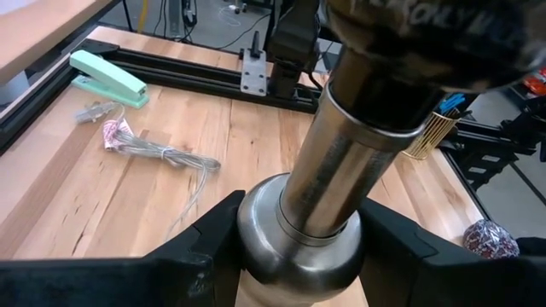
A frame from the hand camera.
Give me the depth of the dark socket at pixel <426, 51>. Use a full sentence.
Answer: The distance between the camera and the dark socket at pixel <426, 51> comes out to 3.9 centimetres.
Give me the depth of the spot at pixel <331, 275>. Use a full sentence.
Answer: The distance between the camera and the spot at pixel <331, 275> comes out to 7.6 centimetres.
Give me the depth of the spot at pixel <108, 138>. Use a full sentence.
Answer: The distance between the camera and the spot at pixel <108, 138> comes out to 34.0 centimetres.
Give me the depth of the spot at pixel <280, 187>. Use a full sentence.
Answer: The distance between the camera and the spot at pixel <280, 187> comes out to 8.6 centimetres.
